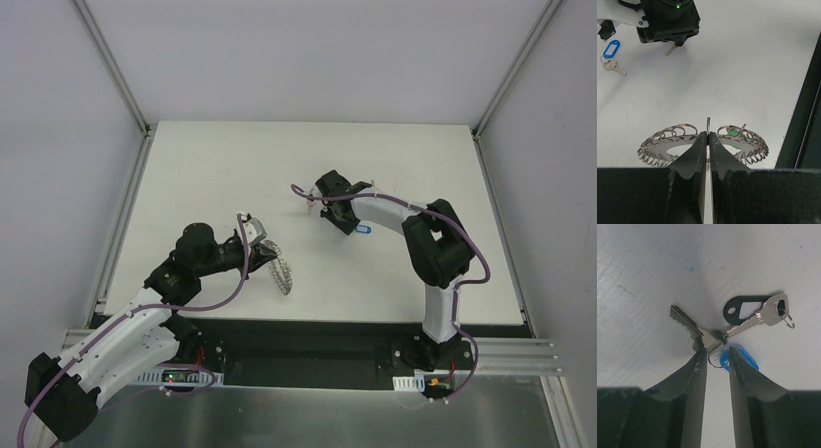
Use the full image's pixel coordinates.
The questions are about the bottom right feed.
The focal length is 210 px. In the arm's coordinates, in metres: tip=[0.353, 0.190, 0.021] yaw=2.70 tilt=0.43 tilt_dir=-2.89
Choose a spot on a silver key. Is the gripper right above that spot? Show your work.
Silver key: at (688, 325)
Where the gripper would land: (715, 347)
Error right in the picture ≈ -0.018 m
Error up in the picture ≈ 0.024 m
Picture right, in the arm's axes = (cos(yaw), sin(yaw)) = (cos(2.70), sin(2.70)) = (-0.904, 0.427)
Picture up, in the arm's axes = (-sin(yaw), cos(yaw)) = (-0.427, -0.904)
Move = error right · picture right + error up · picture up = -0.018 · (-0.904, 0.427) + 0.024 · (-0.427, -0.904) = (0.006, -0.029) m
New position = tip + move = (0.353, 0.190) + (0.006, -0.029) = (0.359, 0.161) m
Length of the move = √(0.006² + (-0.029)²) = 0.030 m
Lined up (within 0.02 m)? 0.030 ≥ 0.02, so no
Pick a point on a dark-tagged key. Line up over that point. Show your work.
Dark-tagged key: at (752, 309)
Where the gripper would land: (715, 347)
Error right in the picture ≈ 0.028 m
Error up in the picture ≈ 0.027 m
Picture right, in the arm's axes = (cos(yaw), sin(yaw)) = (cos(2.70), sin(2.70)) = (-0.904, 0.427)
Picture up, in the arm's axes = (-sin(yaw), cos(yaw)) = (-0.427, -0.904)
Move = error right · picture right + error up · picture up = 0.028 · (-0.904, 0.427) + 0.027 · (-0.427, -0.904) = (-0.037, -0.012) m
New position = tip + move = (0.353, 0.190) + (-0.037, -0.012) = (0.316, 0.178) m
Length of the move = √((-0.037)² + (-0.012)²) = 0.039 m
Already lined up (within 0.02 m)? 0.039 ≥ 0.02, so no
